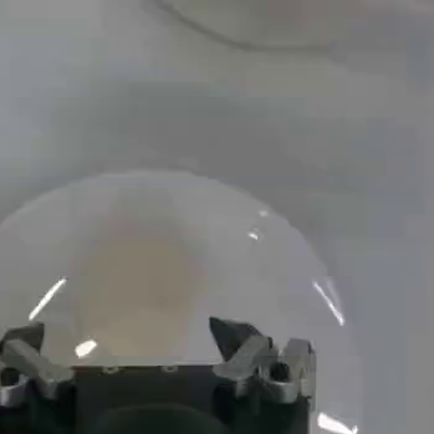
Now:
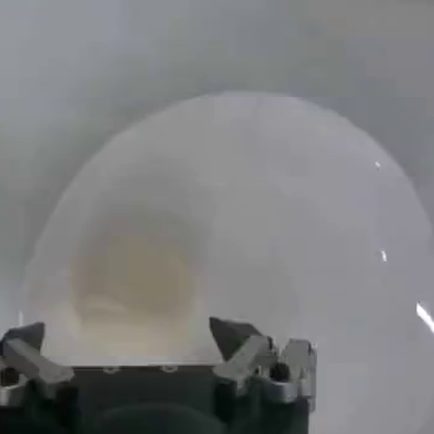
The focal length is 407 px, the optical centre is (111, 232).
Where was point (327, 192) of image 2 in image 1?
[226, 261]
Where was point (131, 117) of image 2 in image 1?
[13, 203]
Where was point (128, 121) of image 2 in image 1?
[11, 207]
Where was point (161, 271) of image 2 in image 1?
[56, 362]
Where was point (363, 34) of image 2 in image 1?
[250, 96]
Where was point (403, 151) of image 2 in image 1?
[303, 208]
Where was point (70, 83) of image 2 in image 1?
out of view
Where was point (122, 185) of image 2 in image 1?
[3, 280]
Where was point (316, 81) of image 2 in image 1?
[207, 147]
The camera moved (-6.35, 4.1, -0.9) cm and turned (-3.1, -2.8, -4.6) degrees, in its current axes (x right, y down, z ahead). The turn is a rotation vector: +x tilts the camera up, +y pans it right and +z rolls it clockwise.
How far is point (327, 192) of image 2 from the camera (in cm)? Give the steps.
Match in image 1: (226, 261)
Lens distortion: small
Corrected for the turn = (226, 261) rotated by (3.1, 2.8, 4.6) degrees = (246, 249)
Shift in x = 246 - 327 = -81 px
Pixels from centre = 246 - 111 = 135 px
Depth = (focal length * move right - pixels from centre * move ahead) / shift = (407 * (-6.35) - 135 * (-0.9)) / (-81) = (-2584.45 - (-121.5)) / (-81) = -2462.95 / (-81) = 30.4 cm
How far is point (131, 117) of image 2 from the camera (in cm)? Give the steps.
Match in image 1: (13, 203)
Lens distortion: small
Corrected for the turn = (13, 203) rotated by (3.1, 2.8, 4.6) degrees = (37, 174)
Shift in x = 37 - 131 = -94 px
Pixels from centre = 37 - 111 = -74 px
Depth = (focal length * move right - pixels from centre * move ahead) / shift = (407 * (-6.35) - (-74) * (-0.9)) / (-94) = (-2584.45 - 66.6) / (-94) = -2651.05 / (-94) = 28.2 cm
